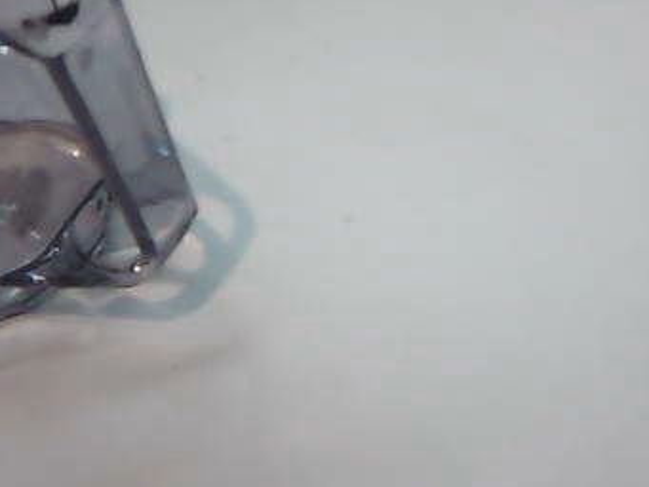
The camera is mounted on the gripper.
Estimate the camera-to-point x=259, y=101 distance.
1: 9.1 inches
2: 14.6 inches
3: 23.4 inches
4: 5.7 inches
1
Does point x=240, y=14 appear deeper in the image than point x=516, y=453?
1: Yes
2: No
1
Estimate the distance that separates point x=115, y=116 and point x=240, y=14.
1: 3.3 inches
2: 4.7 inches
2
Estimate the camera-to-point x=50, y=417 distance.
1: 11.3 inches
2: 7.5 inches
2
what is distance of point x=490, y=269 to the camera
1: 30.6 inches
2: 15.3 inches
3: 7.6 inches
3
